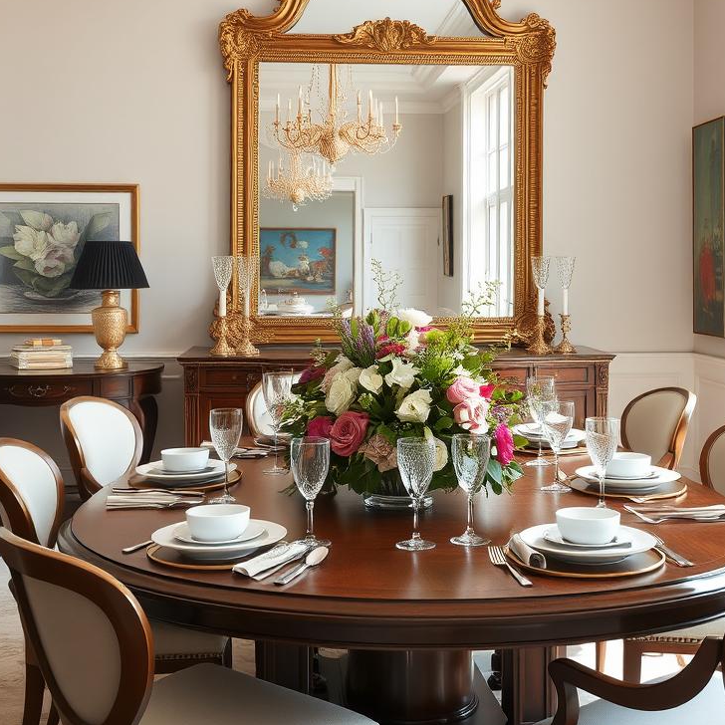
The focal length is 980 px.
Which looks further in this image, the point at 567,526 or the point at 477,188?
the point at 477,188

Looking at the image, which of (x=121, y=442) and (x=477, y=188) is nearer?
(x=121, y=442)

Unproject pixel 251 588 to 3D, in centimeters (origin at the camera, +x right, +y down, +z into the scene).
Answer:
(-19, 39, 174)

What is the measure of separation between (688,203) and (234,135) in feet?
8.32

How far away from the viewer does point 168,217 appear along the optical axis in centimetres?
526

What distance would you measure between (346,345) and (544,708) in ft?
3.25

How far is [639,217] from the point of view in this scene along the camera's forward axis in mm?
5371

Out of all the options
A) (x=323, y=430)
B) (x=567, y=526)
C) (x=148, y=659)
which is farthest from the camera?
(x=323, y=430)

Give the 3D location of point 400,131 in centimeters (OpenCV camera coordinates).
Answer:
(20, -123, 514)

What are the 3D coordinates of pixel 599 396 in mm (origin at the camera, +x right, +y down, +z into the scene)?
(1184, 171, 4854)

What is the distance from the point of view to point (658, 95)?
531 centimetres

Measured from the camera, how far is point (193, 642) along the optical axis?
241 centimetres

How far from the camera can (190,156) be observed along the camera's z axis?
522 cm

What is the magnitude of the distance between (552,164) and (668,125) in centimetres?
70

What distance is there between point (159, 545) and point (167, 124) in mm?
3688

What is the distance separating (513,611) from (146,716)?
72cm

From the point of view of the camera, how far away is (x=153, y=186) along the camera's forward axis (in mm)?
5242

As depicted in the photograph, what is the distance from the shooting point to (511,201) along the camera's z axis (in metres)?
5.28

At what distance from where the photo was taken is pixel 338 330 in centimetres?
238

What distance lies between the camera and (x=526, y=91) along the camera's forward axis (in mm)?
5215

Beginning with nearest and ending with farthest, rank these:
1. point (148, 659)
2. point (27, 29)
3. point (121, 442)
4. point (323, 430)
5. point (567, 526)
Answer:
1. point (148, 659)
2. point (567, 526)
3. point (323, 430)
4. point (121, 442)
5. point (27, 29)

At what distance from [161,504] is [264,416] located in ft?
4.41

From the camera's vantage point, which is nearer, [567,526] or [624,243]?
[567,526]
